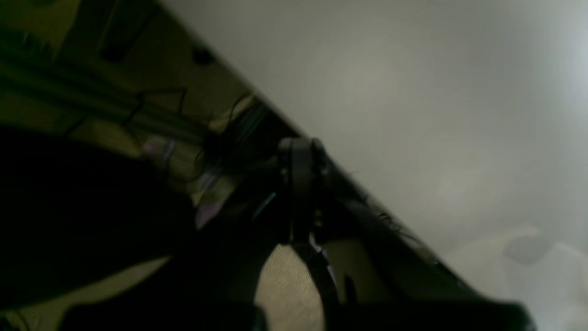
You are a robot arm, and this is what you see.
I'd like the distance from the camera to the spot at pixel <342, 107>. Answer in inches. About 7.8 in
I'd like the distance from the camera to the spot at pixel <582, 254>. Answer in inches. About 6.5 in
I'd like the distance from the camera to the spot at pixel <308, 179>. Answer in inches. About 3.8 in
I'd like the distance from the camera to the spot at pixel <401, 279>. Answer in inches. About 2.1 in
